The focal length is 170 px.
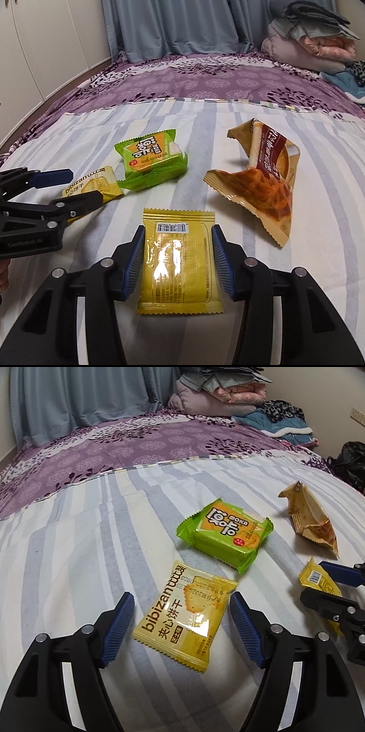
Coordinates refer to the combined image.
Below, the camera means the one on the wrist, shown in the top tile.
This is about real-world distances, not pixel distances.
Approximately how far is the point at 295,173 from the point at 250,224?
0.065 metres

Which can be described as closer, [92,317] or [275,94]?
[92,317]

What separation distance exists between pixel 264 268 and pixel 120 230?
0.121 metres

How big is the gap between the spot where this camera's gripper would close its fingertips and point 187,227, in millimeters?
15

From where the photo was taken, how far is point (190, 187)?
164mm

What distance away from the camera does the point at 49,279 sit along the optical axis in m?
0.051

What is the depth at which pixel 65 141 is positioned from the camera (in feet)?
1.005

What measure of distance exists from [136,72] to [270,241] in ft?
3.341

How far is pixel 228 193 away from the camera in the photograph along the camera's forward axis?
12.5 centimetres

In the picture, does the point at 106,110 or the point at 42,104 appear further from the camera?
the point at 42,104

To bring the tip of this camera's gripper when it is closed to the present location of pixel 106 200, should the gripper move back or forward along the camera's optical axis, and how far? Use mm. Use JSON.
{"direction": "forward", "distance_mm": 35}

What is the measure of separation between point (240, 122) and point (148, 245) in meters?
0.225

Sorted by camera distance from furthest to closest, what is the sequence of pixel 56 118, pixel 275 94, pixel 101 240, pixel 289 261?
pixel 56 118
pixel 275 94
pixel 101 240
pixel 289 261

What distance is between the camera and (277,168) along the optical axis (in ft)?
0.420

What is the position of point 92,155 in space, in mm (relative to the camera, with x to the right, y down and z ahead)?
(-138, -41, 238)

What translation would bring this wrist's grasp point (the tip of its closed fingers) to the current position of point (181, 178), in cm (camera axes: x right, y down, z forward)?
(0.0, -4.2, 4.5)

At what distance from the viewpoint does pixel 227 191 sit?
0.125m

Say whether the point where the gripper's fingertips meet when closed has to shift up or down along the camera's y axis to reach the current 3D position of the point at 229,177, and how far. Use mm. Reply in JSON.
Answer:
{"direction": "up", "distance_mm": 42}

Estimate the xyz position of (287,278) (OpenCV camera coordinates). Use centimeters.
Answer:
(5.3, 4.7, 6.4)

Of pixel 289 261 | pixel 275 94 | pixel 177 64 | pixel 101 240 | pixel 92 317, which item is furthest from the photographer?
pixel 177 64

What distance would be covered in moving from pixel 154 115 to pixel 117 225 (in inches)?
13.43

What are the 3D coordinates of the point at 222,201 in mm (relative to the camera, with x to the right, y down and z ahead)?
(35, 16, 149)

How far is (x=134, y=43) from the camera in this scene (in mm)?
937

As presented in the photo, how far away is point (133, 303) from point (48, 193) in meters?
0.196

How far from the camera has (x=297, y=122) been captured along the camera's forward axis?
24.7 cm

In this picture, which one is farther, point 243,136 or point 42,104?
point 42,104

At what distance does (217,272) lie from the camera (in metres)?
0.096
